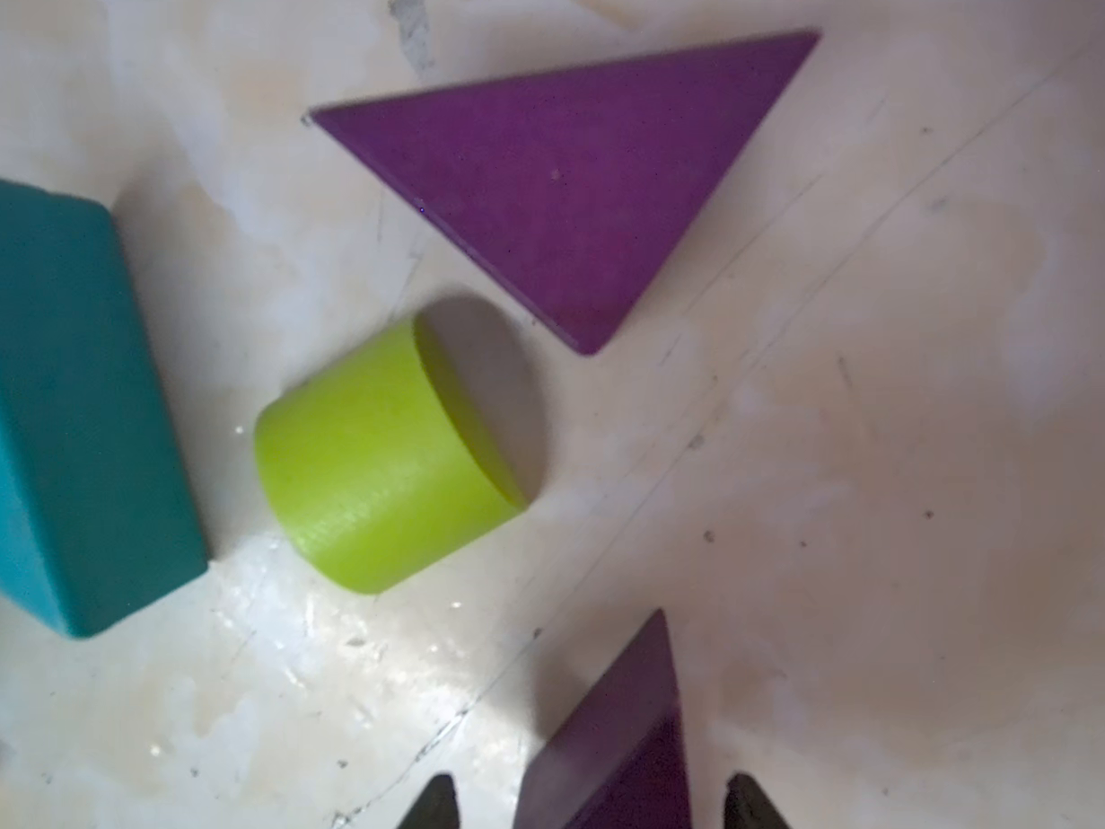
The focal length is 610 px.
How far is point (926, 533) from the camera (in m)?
0.104
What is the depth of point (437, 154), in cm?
7.0
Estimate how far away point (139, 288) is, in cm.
10.1
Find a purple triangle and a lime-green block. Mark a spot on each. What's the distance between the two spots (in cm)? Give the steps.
Purple triangle: pixel (565, 171), depth ≈ 7.0 cm
Lime-green block: pixel (386, 477), depth ≈ 8.8 cm
Gap across the image ≈ 4.2 cm
Depth gap = 8.8 - 7.0 = 1.8 cm
Straight-line distance = √(gap across the image² + depth gap²) = √(4.2² + 1.8²) = 4.6 cm
